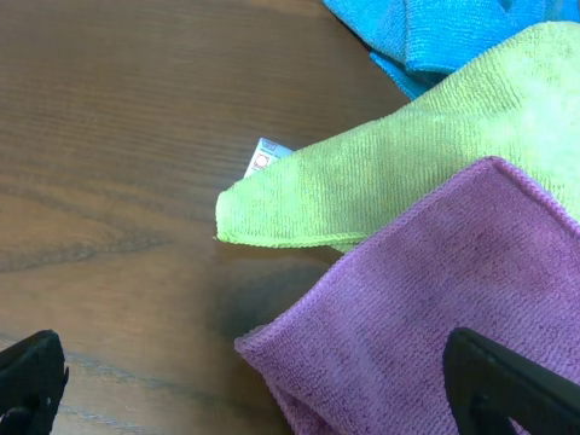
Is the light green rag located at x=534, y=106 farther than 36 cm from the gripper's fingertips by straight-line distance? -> no
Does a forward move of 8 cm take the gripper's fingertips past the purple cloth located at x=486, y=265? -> yes
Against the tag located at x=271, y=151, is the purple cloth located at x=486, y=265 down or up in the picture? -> down
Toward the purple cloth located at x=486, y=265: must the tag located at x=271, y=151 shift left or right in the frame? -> right
